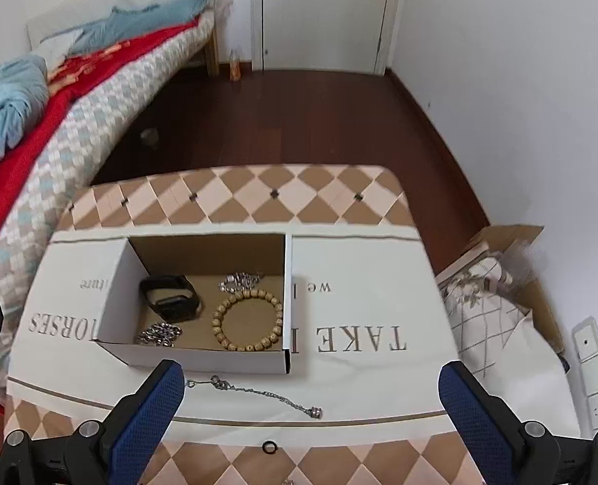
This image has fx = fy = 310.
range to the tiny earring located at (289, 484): 0.210 m
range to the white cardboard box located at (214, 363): 0.249 m
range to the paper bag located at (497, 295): 0.666 m
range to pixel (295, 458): 0.226 m
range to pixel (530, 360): 0.507 m
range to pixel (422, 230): 1.013 m
